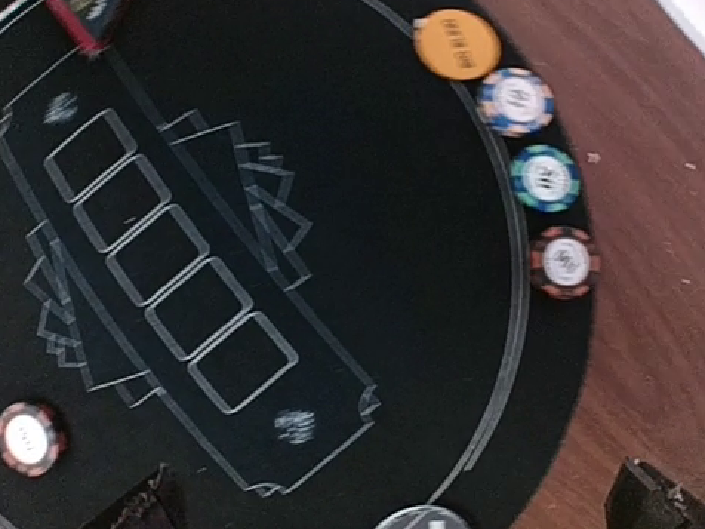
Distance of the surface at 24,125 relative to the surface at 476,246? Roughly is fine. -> about 27cm
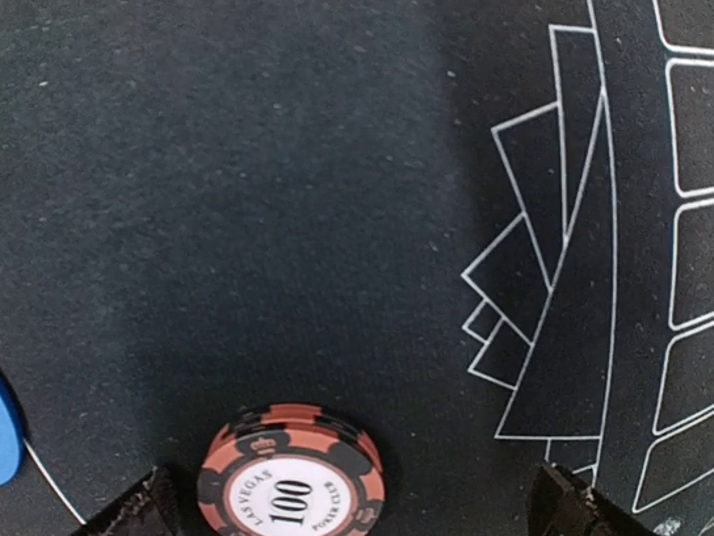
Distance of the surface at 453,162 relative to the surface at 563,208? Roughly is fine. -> about 3cm
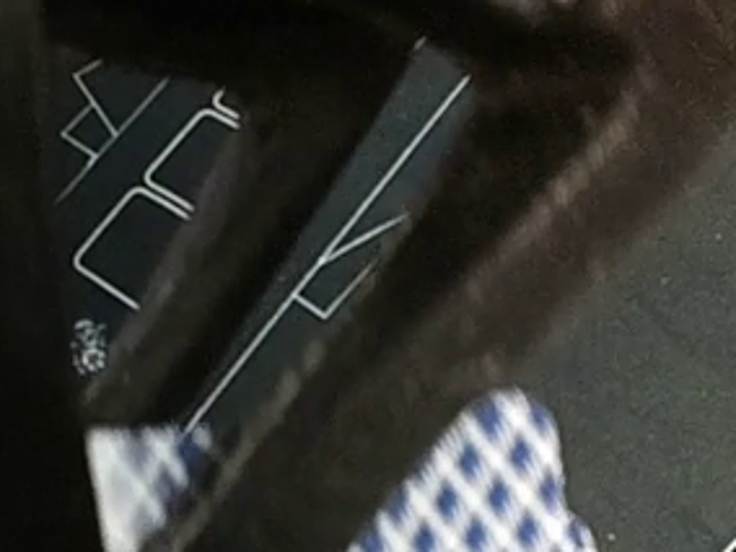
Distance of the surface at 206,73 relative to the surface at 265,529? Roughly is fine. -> about 6cm
